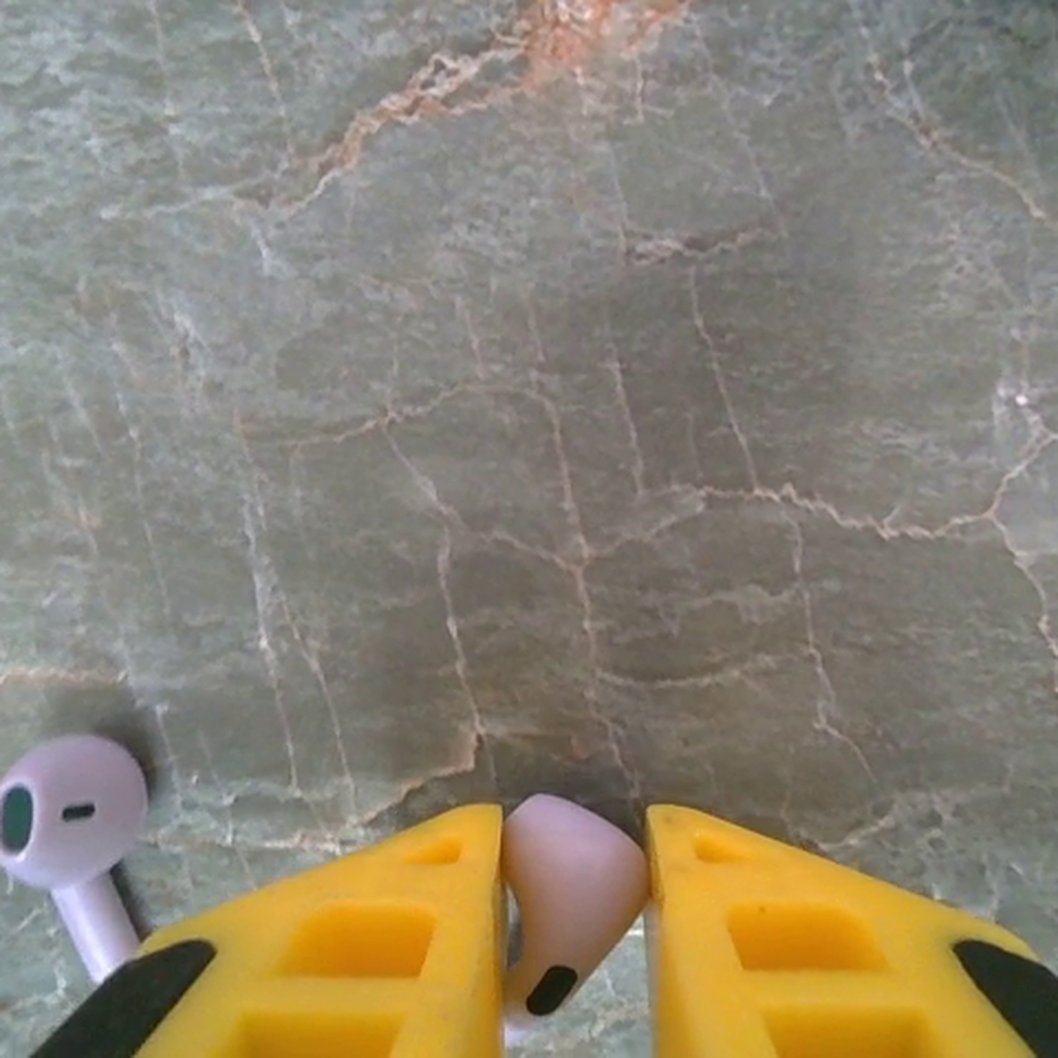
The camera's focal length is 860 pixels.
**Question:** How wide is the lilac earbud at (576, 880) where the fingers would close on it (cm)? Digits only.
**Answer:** 1.2

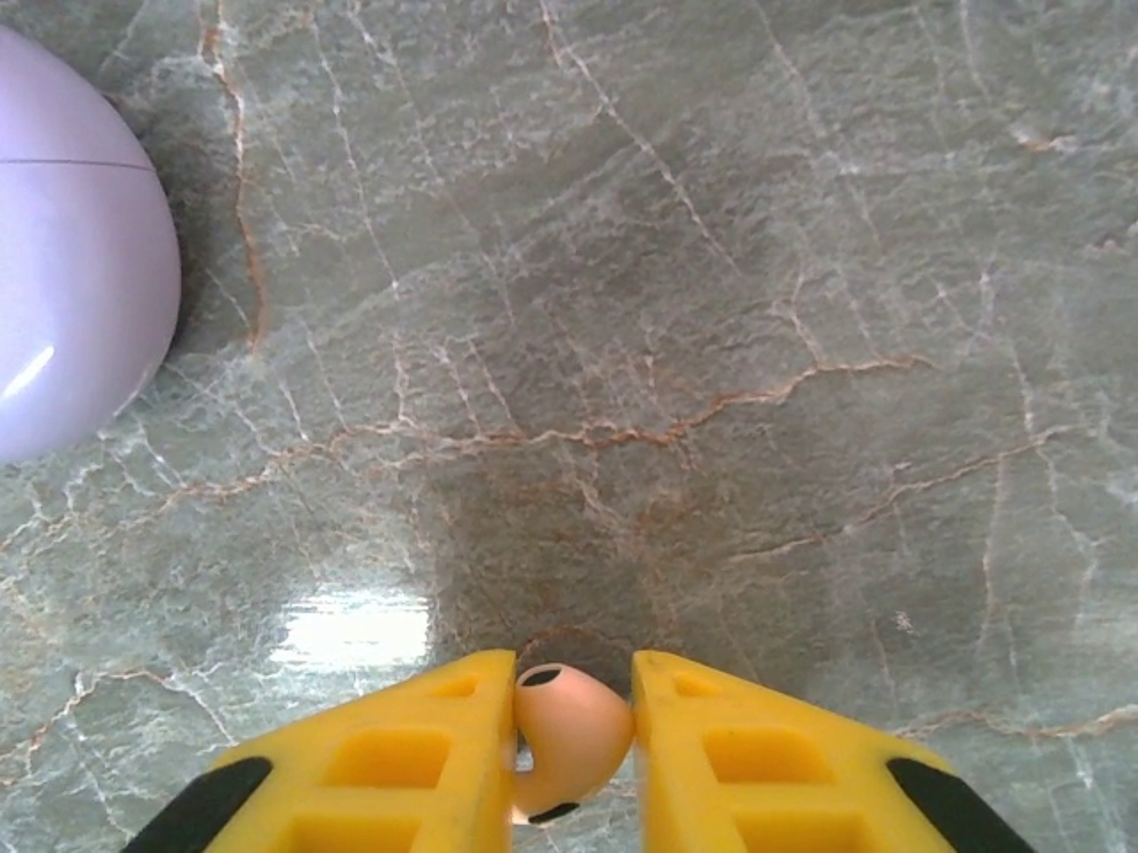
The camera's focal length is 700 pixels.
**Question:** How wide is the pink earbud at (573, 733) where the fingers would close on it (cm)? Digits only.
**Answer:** 1.3

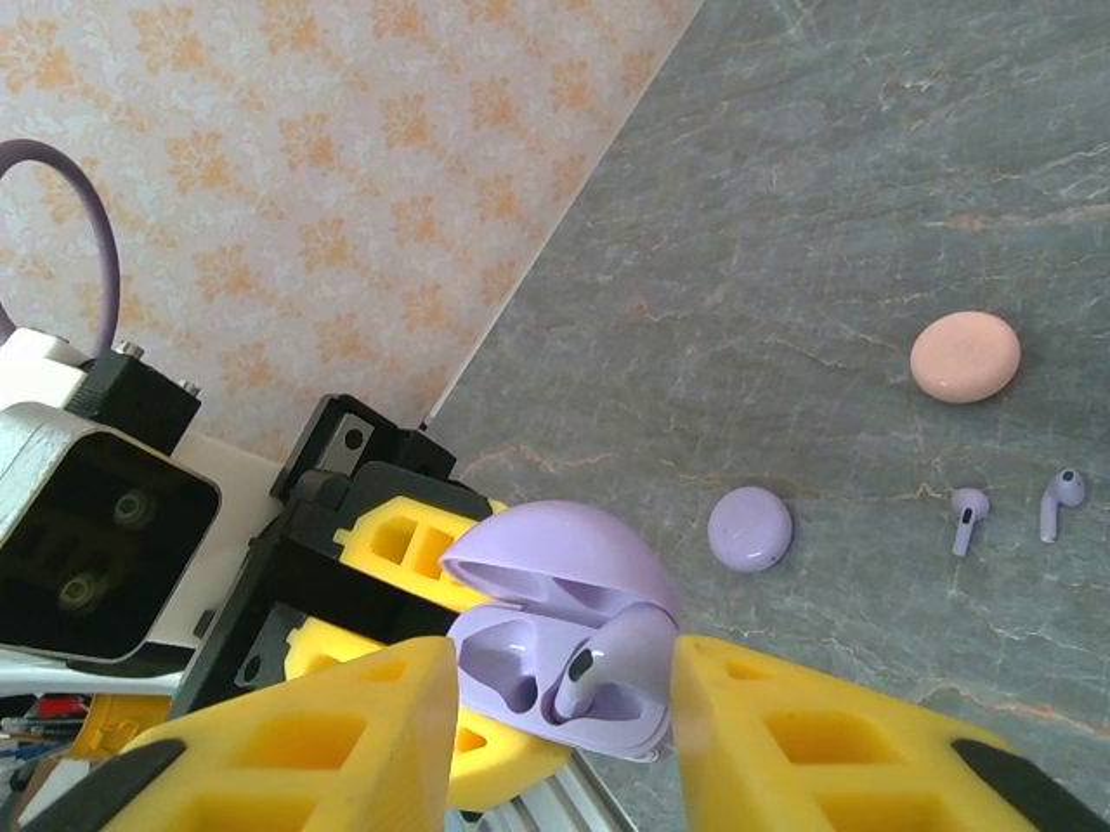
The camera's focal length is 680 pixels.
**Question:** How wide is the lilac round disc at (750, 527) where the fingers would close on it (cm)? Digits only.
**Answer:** 4.8

